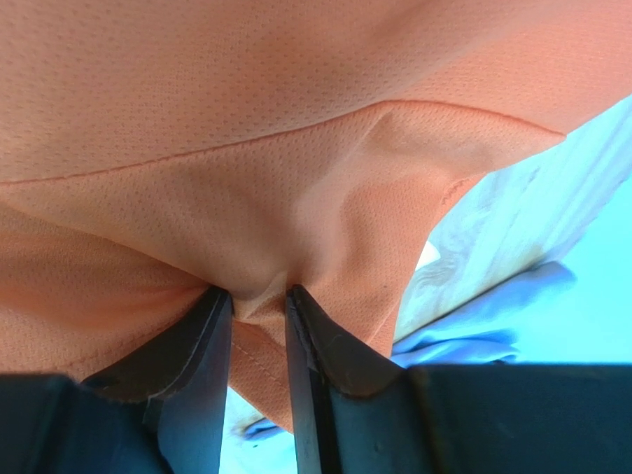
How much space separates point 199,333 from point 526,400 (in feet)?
0.233

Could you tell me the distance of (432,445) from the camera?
0.032 metres

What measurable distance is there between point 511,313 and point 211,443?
0.912ft

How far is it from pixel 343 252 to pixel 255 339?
0.043 meters

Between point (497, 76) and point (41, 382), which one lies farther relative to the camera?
point (497, 76)

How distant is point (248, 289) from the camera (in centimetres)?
14.2

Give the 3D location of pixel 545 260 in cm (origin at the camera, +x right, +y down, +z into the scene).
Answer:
(16.7, 1.7, 35.5)

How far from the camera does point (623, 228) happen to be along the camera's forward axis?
32.7 cm

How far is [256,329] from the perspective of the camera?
15.7 cm

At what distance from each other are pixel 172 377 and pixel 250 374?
0.097 m

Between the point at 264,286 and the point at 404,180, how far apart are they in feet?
0.188

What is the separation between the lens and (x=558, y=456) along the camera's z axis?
1.27 inches

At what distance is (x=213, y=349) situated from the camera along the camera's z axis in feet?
0.310

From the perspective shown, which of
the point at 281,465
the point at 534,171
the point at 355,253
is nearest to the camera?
the point at 355,253

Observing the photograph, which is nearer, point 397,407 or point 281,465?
point 397,407

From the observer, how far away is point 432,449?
0.032m

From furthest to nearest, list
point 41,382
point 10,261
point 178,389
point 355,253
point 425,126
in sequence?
point 355,253 > point 425,126 > point 10,261 > point 178,389 > point 41,382

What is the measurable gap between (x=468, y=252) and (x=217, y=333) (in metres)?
0.185

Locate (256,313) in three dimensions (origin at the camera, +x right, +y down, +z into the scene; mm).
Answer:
(-20, 26, 151)

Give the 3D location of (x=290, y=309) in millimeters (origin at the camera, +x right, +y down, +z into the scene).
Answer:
(-7, 19, 119)

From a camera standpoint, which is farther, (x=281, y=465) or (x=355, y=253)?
(x=281, y=465)

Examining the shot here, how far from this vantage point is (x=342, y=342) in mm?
92

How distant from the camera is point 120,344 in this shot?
4.86 inches
